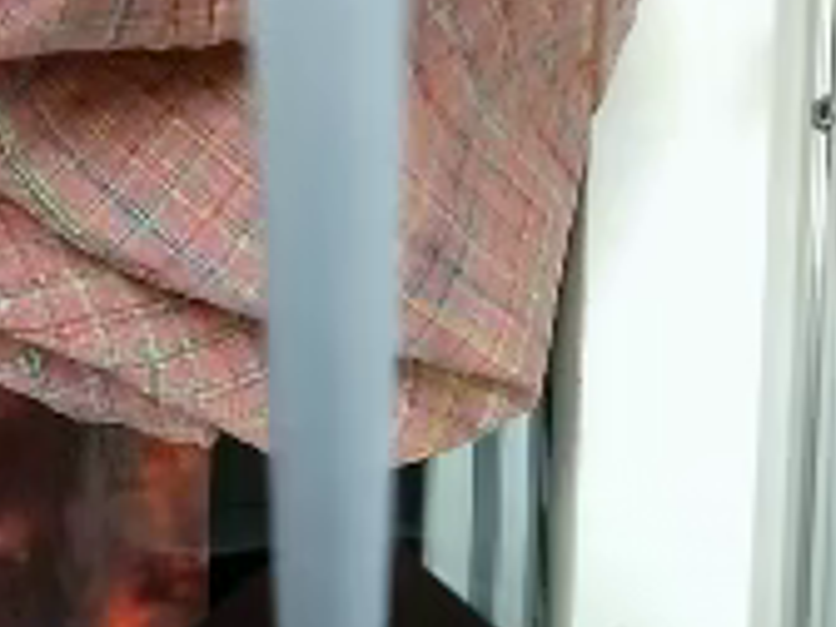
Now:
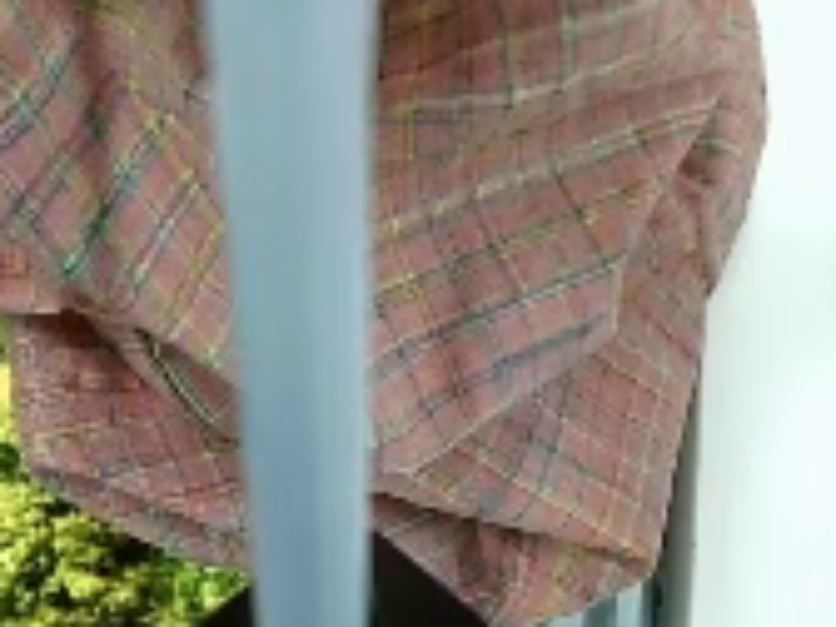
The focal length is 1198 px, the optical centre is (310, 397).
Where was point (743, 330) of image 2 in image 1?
[634, 130]
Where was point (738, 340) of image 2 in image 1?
[629, 140]
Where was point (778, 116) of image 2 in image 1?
out of view
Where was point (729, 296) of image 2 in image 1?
[619, 93]
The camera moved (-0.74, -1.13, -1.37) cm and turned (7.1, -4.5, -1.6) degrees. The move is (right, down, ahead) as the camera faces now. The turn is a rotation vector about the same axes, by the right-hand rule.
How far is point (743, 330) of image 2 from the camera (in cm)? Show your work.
In image 1: (634, 130)
Lens distortion: small
With the camera's turn undone = (634, 130) rotated by (-7.1, 4.5, 1.6) degrees = (735, 288)
Shift in y = 288 - 330 = -42 px
Pixels from centre = 288 - 397 = -109 px
Depth = (focal length * move down - pixels from centre * move ahead) / shift = (1198 * (-1.13) - (-109) * (-1.37)) / (-42) = (-1353.74 - 149.33) / (-42) = -1503.07 / (-42) = 35.8 cm
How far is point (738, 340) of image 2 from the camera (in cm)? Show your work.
In image 1: (629, 140)
Lens distortion: small
With the camera's turn undone = (629, 140) rotated by (-7.1, 4.5, 1.6) degrees = (730, 298)
Shift in y = 298 - 340 = -42 px
Pixels from centre = 298 - 397 = -99 px
Depth = (focal length * move down - pixels from centre * move ahead) / shift = (1198 * (-1.13) - (-99) * (-1.37)) / (-42) = (-1353.74 - 135.63) / (-42) = -1489.37 / (-42) = 35.5 cm
